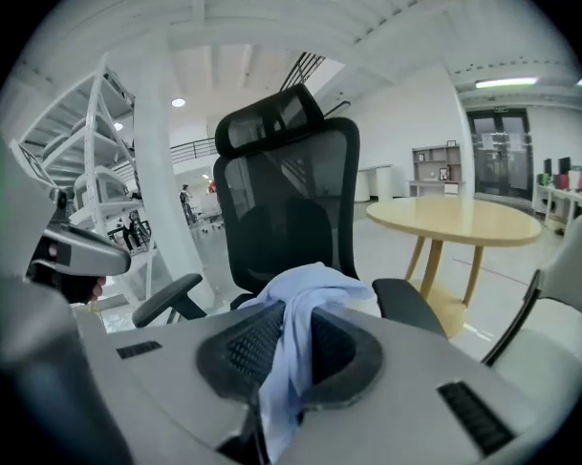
Query: In three-dimensional space, how far apart are point (381, 289) and point (231, 116)? Round it.
Result: about 0.63 m
Query: how far is it point (360, 270) to point (262, 236)
Round it.
Result: about 1.13 m
Query: Point (414, 190) is how far from the camera? Round it.
Result: about 2.05 m
Query: Which is closer: point (360, 270), point (381, 289)?
Result: point (381, 289)
Query: What's farther from the viewpoint: point (401, 130) or point (253, 189)?
Result: point (401, 130)
Query: Depth of point (231, 116) from the viewer? Round it.
Result: about 0.39 m
Query: Estimate the true distance between point (414, 190) and point (253, 189). Round it.
Result: about 2.91 m
